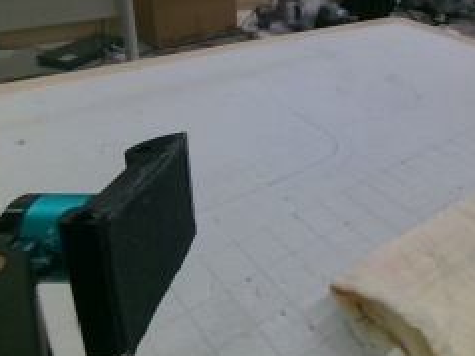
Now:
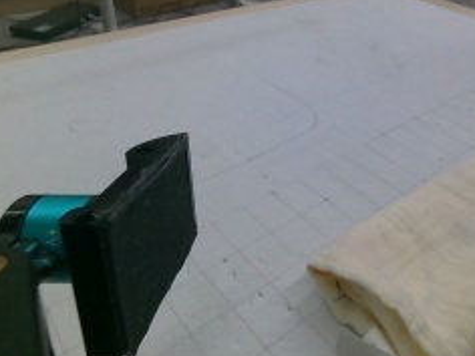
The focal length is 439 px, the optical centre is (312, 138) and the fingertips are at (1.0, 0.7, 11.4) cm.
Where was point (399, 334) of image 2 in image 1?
[422, 354]
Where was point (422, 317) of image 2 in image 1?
[445, 338]
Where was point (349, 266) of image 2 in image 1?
[371, 285]
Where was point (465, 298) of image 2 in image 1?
out of view
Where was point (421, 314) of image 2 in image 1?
[444, 336]
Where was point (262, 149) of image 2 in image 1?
[284, 174]
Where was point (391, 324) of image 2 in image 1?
[414, 344]
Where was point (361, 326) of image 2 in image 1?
[383, 347]
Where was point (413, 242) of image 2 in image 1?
[434, 265]
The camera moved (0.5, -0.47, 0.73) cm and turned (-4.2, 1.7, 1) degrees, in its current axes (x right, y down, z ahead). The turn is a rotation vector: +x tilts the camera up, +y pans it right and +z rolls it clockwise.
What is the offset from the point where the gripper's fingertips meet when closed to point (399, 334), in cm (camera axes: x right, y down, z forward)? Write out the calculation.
In image 1: (422, 354)
Lens distortion: small
Corrected for the turn = (422, 354) rotated by (4.2, -1.7, -1) degrees = (408, 312)
Shift in y = 312 - 334 = -22 px
Pixels from centre = 312 - 138 = 174 px
Depth = (focal length × move down - pixels from centre × move ahead) / shift = (439 × (-0.47) - 174 × 0.73) / (-22) = (-206.33 - 127.02) / (-22) = -333.35 / (-22) = 15.2 cm
Right of the camera = (x - centre x) × depth / focal length = (399 - 312) × 15.2 / 439 = 3.0 cm
Down from the camera = (y - centre y) × depth / focal length = (334 - 138) × 15.2 / 439 = 6.8 cm
Offset = (right, down, depth) - fingertips = (3.0, 6.8, 15.2) - (1.0, 0.7, 11.4) = (2.0, 6.1, 3.8) cm
Between the fingers? no
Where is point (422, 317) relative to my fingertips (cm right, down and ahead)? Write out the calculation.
In image 1: (445, 338)
Lens distortion: small
Corrected for the turn = (445, 338) rotated by (4.2, -1.7, -1) degrees = (430, 297)
Shift in y = 297 - 317 = -20 px
Pixels from centre = 297 - 138 = 159 px
Depth = (focal length × move down - pixels from centre × move ahead) / shift = (439 × (-0.47) - 159 × 0.73) / (-20) = (-206.33 - 116.07) / (-20) = -322.4 / (-20) = 16.1 cm
Right of the camera = (x - centre x) × depth / focal length = (422 - 312) × 16.1 / 439 = 4.0 cm
Down from the camera = (y - centre y) × depth / focal length = (317 - 138) × 16.1 / 439 = 6.6 cm
Offset = (right, down, depth) - fingertips = (4.0, 6.6, 16.1) - (1.0, 0.7, 11.4) = (3.0, 5.9, 4.7) cm
Between the fingers? no
